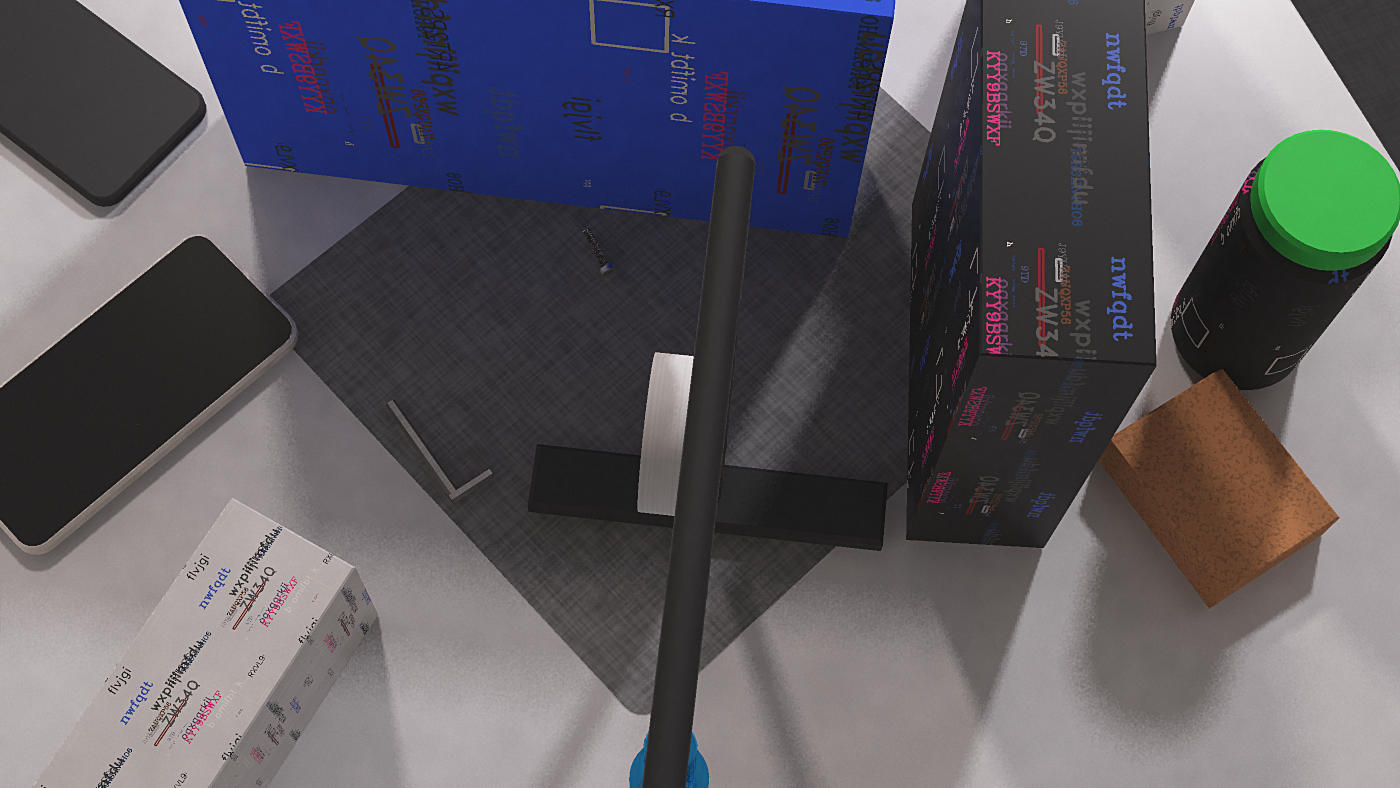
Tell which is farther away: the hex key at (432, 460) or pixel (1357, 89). Pixel (1357, 89).
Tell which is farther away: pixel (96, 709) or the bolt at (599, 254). The bolt at (599, 254).
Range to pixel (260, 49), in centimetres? 86 cm.
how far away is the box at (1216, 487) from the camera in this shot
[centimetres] 89 cm.
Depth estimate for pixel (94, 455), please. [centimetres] 90 cm.
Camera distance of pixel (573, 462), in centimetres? 90 cm.
